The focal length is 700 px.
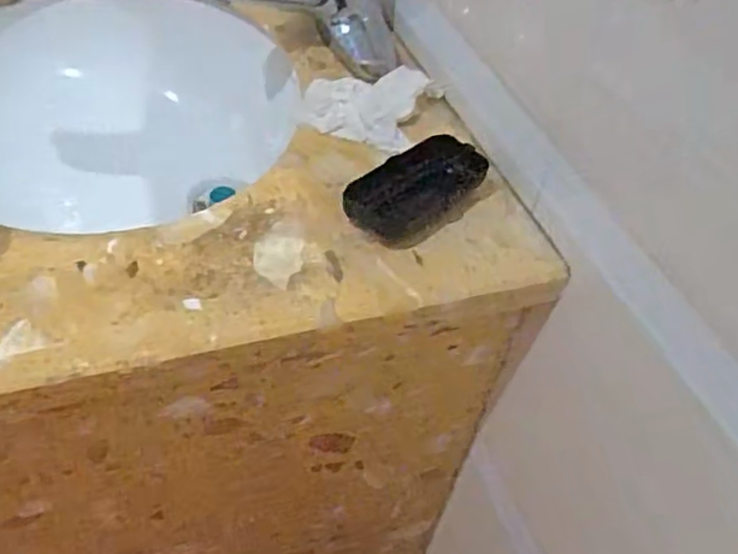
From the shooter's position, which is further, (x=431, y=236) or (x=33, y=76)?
(x=33, y=76)

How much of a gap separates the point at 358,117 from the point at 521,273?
18.5 cm

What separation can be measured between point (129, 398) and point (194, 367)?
2.02 inches

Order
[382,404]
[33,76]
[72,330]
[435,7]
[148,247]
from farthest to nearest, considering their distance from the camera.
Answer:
[33,76]
[435,7]
[382,404]
[148,247]
[72,330]

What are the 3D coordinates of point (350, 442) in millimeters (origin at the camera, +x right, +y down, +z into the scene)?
(-16, 141, 599)

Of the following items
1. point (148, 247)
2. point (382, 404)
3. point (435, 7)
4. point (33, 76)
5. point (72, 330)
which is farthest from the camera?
point (33, 76)

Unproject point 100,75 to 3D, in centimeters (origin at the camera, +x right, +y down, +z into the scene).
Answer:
(-29.1, -21.9, 74.6)

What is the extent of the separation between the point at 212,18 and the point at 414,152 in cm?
37.8

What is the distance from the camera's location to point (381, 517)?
751 millimetres

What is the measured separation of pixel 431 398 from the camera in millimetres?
588

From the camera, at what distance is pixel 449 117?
59.5 cm

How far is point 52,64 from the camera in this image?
0.733m

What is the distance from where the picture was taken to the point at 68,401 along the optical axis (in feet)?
1.335

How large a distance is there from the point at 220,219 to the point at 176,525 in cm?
29.2

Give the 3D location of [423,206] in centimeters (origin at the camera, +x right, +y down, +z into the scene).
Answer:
(3.8, -4.9, 49.5)

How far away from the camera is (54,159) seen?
2.402ft

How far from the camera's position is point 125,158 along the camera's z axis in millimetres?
747

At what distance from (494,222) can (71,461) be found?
0.338 m

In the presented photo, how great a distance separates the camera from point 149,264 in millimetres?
441

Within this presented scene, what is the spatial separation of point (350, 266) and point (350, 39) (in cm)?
25.0

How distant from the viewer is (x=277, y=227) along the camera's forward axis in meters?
0.476

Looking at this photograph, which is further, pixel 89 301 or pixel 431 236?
pixel 431 236
